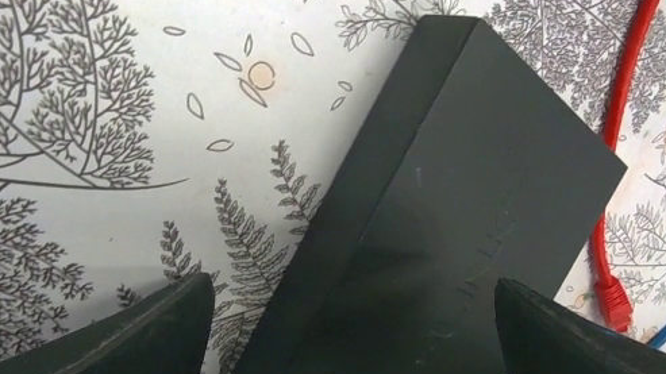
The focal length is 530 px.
<question>How far to the side of the end effector does the matte black switch box located at (470, 182) lie? (in m) Just the number. Count left as positive.</question>
<answer>-0.035</answer>
